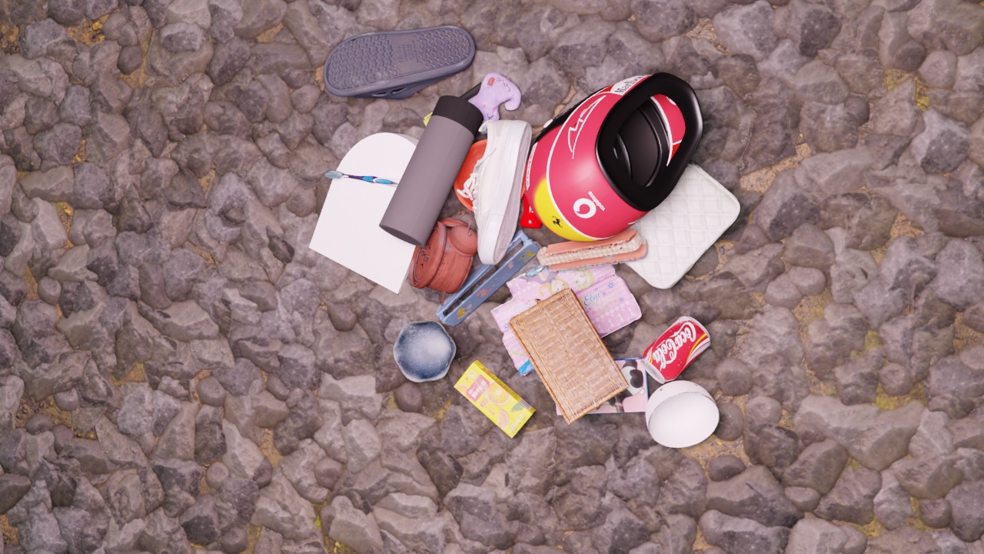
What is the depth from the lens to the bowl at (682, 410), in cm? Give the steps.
Edges: (645, 414), (719, 414)
Actual span parallel to the image plane ≈ 11.9 cm
Apparent span = 719 - 645 = 74 px
Focal length ≈ 710 px
Depth = focal length * actual span / apparent span = 710 * 11.9 / 74 = 114.2 cm
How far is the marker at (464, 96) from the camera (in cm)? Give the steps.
Edges: (424, 122), (480, 86)
Actual span parallel to the image plane ≈ 11.8 cm
Apparent span = sqrt((480 - 424)^2 + (122 - 86)^2) = 67 px
Depth = focal length * actual span / apparent span = 710 * 11.8 / 67 = 125.0 cm
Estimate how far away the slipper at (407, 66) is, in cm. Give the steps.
Edges: (323, 71), (474, 57)
Actual span parallel to the image plane ≈ 26.6 cm
Apparent span = sqrt((474 - 323)^2 + (71 - 57)^2) = 152 px
Depth = focal length * actual span / apparent span = 710 * 26.6 / 152 = 124.2 cm
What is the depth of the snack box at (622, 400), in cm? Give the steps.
Edges: (589, 412), (644, 411)
Actual span parallel to the image plane ≈ 9.2 cm
Apparent span = sqrt((644 - 589)^2 + (412 - 411)^2) = 55 px
Depth = focal length * actual span / apparent span = 710 * 9.2 / 55 = 118.8 cm
